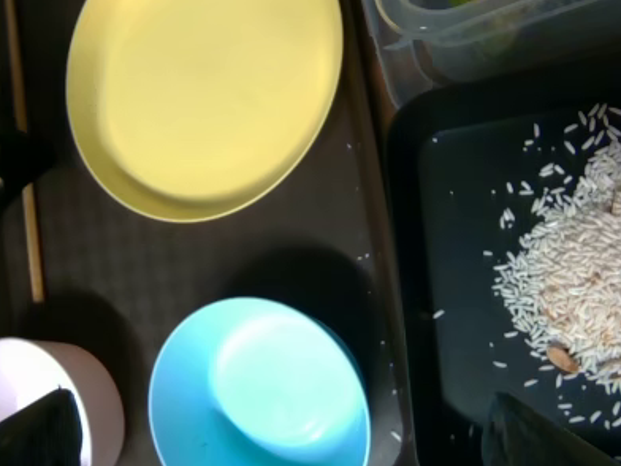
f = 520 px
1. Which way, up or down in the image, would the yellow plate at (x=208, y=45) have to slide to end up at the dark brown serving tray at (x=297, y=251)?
down
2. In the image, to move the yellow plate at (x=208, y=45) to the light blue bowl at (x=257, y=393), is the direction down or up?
down
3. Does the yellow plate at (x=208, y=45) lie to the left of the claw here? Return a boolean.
true
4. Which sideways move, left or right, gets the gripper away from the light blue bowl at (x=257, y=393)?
right
